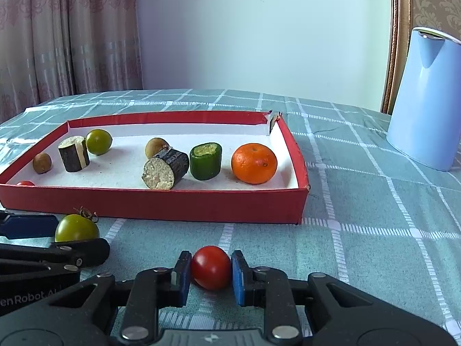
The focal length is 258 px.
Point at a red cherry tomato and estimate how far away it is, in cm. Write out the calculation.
Location: (211, 272)
Endpoints: (211, 245), (211, 291)
Apparent size = 291 - 245 = 46 px
Real size: about 2.5 cm
Depth = focal length * real size / apparent size = 258 * 2.5 / 46 = 14.0 cm
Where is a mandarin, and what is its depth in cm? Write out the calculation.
Location: (254, 163)
Endpoints: (231, 163), (277, 163)
Apparent size = 277 - 231 = 46 px
Real size: about 4.5 cm
Depth = focal length * real size / apparent size = 258 * 4.5 / 46 = 25.2 cm
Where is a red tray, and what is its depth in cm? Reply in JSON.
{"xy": [152, 204], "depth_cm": 19.9}
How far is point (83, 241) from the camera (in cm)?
15.6
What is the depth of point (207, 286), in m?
0.134
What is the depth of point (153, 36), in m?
1.134
